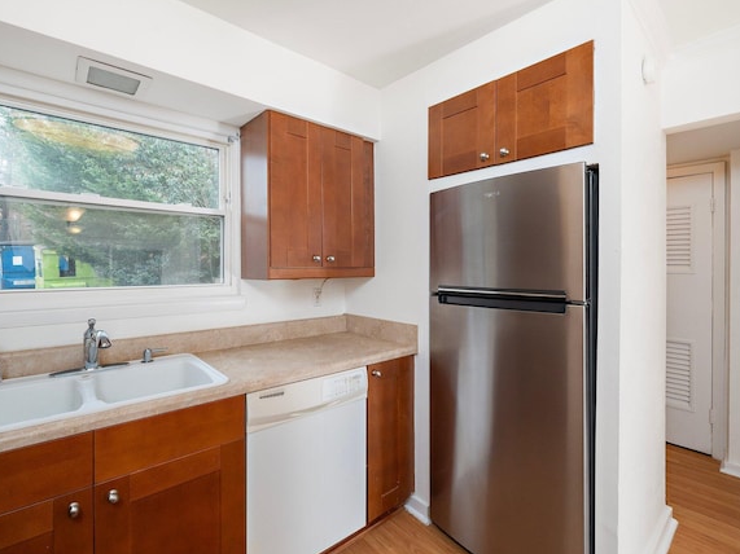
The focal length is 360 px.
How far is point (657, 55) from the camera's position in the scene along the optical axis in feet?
5.73

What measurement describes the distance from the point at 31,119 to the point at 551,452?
8.53 feet

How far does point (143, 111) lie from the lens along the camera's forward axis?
174 cm

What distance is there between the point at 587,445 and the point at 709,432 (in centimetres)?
220

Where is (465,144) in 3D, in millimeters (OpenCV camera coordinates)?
(471, -661, 1801)

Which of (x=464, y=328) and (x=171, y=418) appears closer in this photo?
(x=171, y=418)

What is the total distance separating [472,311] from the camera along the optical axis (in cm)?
174

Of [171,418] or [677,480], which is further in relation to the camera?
[677,480]

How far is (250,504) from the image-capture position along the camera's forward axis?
1.46 meters

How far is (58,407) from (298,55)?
6.45 ft

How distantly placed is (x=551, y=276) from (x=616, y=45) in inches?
34.4

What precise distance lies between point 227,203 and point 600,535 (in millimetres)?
2284

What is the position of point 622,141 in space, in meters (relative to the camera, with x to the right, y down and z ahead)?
(0.92, -0.50, 1.36)

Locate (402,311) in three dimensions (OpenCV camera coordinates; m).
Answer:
(0.19, 0.20, 2.16)

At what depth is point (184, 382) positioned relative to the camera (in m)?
1.70

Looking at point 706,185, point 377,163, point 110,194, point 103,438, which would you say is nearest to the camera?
point 103,438

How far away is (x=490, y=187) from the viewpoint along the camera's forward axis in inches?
64.5

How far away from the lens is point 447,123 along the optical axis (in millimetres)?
1877

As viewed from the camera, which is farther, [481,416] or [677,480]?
[677,480]

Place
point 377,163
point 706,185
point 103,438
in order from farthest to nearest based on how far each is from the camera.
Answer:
1. point 706,185
2. point 377,163
3. point 103,438

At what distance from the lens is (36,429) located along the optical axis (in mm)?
995

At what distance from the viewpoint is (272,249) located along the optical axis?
1.83 m

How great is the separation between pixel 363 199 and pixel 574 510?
1.78 meters
